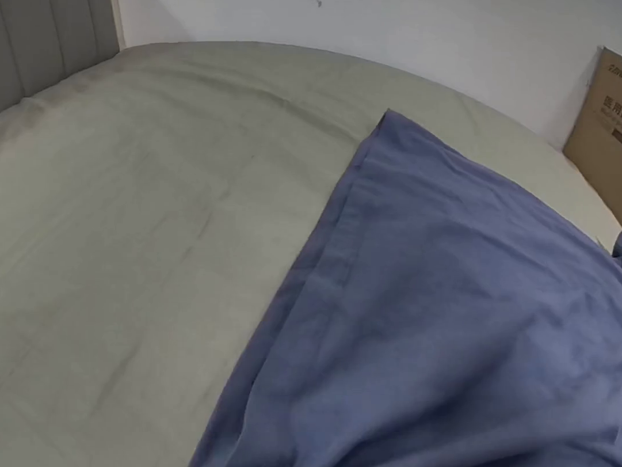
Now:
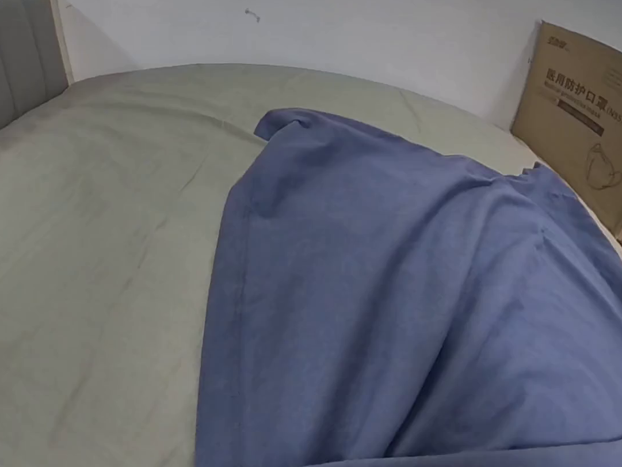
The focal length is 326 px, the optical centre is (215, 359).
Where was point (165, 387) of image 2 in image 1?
[223, 366]
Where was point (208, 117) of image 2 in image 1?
[269, 95]
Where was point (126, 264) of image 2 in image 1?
[185, 233]
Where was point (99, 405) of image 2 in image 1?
[151, 378]
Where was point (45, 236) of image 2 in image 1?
[97, 195]
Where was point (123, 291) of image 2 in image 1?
[182, 260]
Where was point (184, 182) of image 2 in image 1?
[247, 157]
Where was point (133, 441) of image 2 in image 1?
[186, 420]
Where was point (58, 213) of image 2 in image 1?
[111, 173]
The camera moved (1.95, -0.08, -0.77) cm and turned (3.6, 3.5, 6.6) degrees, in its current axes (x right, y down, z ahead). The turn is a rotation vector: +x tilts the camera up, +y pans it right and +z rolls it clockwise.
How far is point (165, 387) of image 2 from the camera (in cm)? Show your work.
Same point in image 1: (223, 366)
Lens distortion: small
Without the rotation = (223, 366) rotated by (-3.6, -3.5, -6.6) degrees = (205, 387)
Parallax in x = 205 − 165 = 40 px
Pixels from centre = 205 − 215 = -10 px
Depth = (focal length × move right − pixels from centre × move ahead) ÷ parallax = (326 × 1.95 − (-10) × (-0.77)) ÷ 40 = (635.7 − 7.7) ÷ 40 = 628 ÷ 40 = 15.7 cm
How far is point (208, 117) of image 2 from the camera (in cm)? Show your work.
Same point in image 1: (269, 95)
Lens distortion: too large to triangulate
Depth ≈ 36.1 cm
